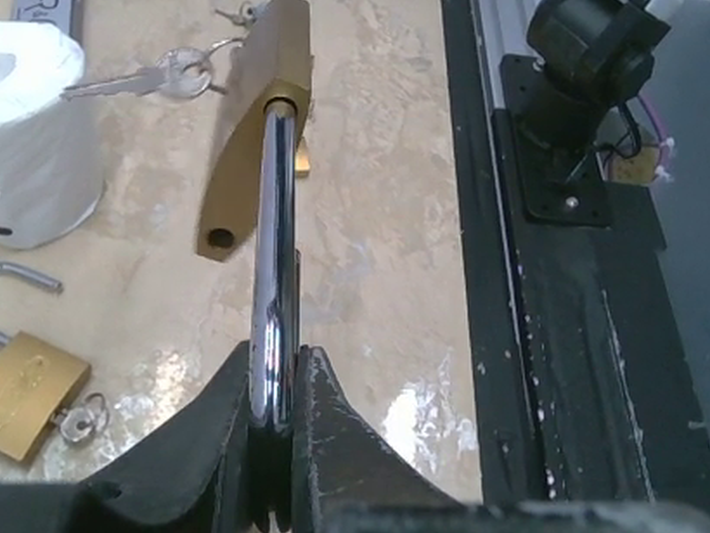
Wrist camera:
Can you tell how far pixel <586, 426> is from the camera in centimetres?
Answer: Depth: 44.0 centimetres.
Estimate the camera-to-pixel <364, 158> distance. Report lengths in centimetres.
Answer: 54.9 centimetres.
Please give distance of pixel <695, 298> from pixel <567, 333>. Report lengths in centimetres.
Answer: Straight line: 11.1 centimetres.
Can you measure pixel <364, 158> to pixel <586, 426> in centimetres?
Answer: Somewhere around 26.0 centimetres.
